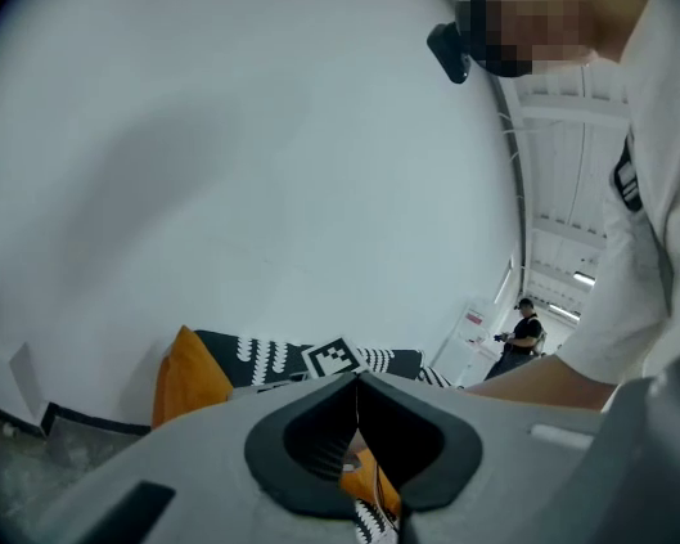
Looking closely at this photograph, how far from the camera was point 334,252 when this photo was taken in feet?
2.374

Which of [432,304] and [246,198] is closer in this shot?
[246,198]

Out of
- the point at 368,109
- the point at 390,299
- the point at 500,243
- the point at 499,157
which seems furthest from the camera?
the point at 500,243

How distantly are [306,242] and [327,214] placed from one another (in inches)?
4.77

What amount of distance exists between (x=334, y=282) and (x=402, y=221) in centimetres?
43.1

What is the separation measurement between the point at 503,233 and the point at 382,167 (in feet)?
6.582

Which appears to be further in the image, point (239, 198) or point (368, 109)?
point (368, 109)

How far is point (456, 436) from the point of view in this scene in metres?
0.044

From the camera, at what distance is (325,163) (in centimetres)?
59.4

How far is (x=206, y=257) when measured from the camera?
49.5cm

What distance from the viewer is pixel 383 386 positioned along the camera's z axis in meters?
0.085

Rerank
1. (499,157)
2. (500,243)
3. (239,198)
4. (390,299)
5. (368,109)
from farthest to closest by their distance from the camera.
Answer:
(500,243)
(499,157)
(390,299)
(368,109)
(239,198)

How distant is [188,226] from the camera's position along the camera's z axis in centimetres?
44.6

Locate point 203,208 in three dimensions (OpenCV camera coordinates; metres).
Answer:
(-0.366, -0.170, 0.456)

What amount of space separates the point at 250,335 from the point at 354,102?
2.927 feet

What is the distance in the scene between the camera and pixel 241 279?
569mm

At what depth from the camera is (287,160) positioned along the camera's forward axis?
53.0 centimetres

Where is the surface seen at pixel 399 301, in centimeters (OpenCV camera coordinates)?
(33.2, 16.7, 104.7)

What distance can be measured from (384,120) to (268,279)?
0.742 meters

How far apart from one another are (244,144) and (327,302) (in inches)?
24.05

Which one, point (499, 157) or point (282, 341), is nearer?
point (282, 341)

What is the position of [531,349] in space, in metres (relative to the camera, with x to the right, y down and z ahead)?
(2.668, 1.074, 1.857)

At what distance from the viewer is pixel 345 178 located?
645mm
